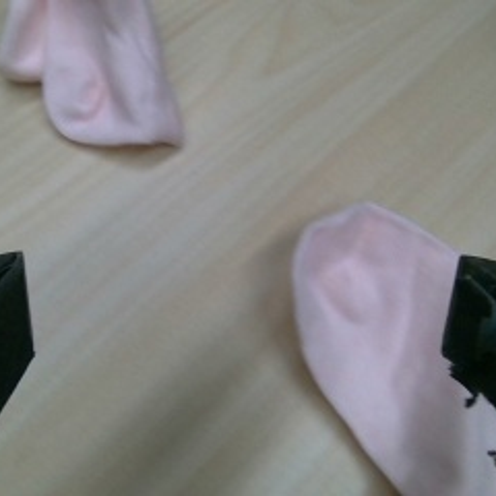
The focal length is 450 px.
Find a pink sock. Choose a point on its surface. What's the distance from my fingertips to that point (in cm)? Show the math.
Where the fingertips would meet: at (234, 278), depth ≈ 11.4 cm
Pink sock: at (79, 44), depth ≈ 21.5 cm
Ahead = object depth - fingertip depth = 21.5 - 11.4 = 10.1 cm
Right of the fingertips ≈ -6.6 cm
Down from the fingertips ≈ -10.6 cm
Total distance = √(ahead² + right² + down²) = √(10.1² + (-6.6)² + (-10.6)²) = 16.1 cm
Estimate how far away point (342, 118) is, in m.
0.224
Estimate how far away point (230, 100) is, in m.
0.224
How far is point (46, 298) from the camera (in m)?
0.180
